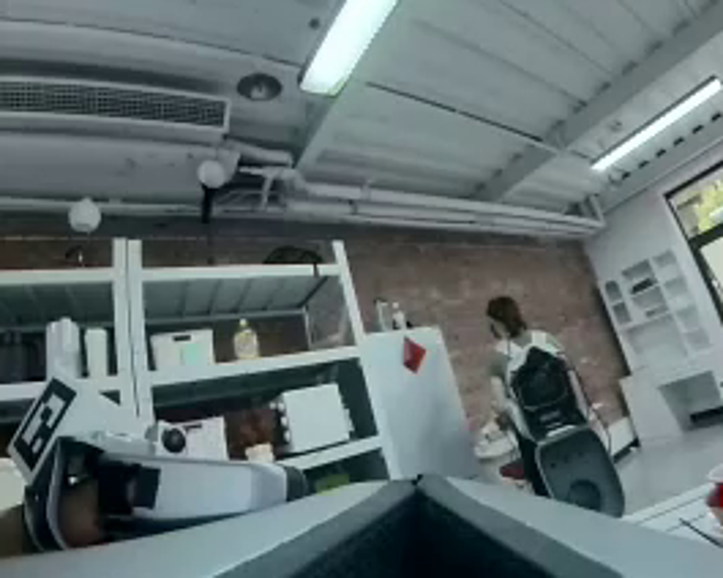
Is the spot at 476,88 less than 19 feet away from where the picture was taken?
yes

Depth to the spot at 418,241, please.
approximately 11.0 feet

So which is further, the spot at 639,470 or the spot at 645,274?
the spot at 645,274

